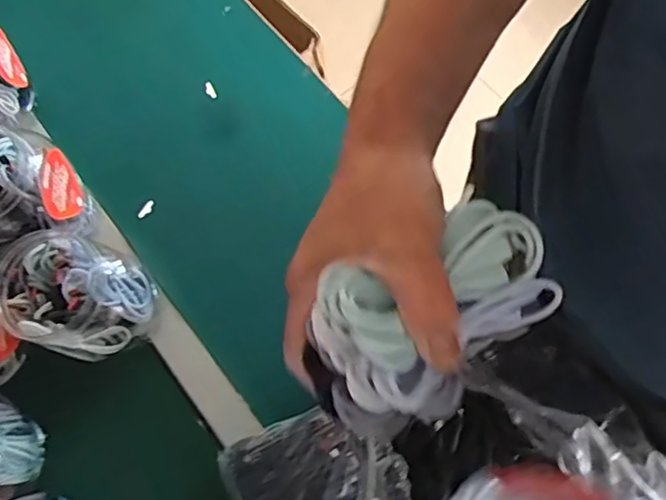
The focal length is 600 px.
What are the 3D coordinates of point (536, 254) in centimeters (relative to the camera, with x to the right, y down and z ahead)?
(10.5, 0.2, 30.8)

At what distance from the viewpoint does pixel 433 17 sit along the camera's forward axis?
0.32 metres

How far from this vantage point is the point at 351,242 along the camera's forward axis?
0.970 ft

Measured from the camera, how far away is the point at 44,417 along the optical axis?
59.5cm

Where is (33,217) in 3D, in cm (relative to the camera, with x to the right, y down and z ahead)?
(-28.0, -3.0, 55.9)

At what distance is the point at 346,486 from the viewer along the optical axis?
0.51 meters

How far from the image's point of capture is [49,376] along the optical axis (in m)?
0.60

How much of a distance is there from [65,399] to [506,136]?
502 millimetres

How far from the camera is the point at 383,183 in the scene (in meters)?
0.30

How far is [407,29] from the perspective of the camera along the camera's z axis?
31.8 centimetres

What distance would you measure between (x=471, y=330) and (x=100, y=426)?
0.46 meters

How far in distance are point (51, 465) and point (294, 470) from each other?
0.25 meters

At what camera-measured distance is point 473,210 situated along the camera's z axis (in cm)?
30.9

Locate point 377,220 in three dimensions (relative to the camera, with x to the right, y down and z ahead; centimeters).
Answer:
(2.2, -1.4, 29.7)

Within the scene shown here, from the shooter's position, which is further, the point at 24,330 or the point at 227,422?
the point at 227,422

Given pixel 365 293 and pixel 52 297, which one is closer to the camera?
pixel 365 293

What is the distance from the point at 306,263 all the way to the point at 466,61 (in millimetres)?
150

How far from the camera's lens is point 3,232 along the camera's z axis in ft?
1.82

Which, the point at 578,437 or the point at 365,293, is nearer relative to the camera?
the point at 365,293

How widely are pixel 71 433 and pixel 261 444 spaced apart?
205 millimetres

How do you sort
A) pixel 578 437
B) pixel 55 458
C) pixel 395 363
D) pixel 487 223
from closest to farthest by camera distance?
pixel 395 363 < pixel 487 223 < pixel 578 437 < pixel 55 458

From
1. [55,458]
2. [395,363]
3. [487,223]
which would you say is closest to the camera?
[395,363]

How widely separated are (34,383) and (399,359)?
47.0 cm
